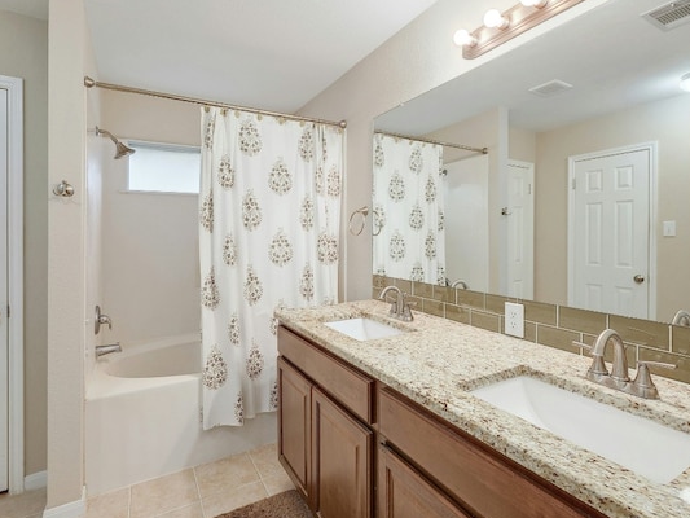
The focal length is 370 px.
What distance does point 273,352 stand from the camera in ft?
7.46

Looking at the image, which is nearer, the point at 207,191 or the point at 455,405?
the point at 455,405

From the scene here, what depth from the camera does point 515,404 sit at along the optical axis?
105 centimetres

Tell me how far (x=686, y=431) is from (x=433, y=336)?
30.1 inches

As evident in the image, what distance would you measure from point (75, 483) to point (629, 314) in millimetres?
2327

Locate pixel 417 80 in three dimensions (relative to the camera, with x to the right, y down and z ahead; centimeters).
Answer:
(36, -89, 187)

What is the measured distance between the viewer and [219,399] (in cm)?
211

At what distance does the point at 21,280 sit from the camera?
1.84 meters

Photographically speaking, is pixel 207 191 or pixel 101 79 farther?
pixel 101 79

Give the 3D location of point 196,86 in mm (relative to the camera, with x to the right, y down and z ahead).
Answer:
(-1066, -1237, 2703)

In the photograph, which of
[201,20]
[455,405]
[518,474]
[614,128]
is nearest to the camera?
[518,474]

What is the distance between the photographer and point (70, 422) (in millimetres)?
1695

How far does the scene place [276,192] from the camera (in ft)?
7.34

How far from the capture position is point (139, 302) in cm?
282

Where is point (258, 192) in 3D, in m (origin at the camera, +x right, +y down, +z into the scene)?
(-0.50, -0.39, 2.18)

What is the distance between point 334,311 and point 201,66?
5.88 ft

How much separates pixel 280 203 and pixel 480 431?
178 centimetres

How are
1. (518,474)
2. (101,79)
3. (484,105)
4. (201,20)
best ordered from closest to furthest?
(518,474) → (484,105) → (201,20) → (101,79)

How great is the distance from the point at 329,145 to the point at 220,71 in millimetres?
880

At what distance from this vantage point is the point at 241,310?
2.16 metres

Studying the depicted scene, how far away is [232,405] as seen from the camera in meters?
2.13

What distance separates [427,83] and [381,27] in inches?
17.6
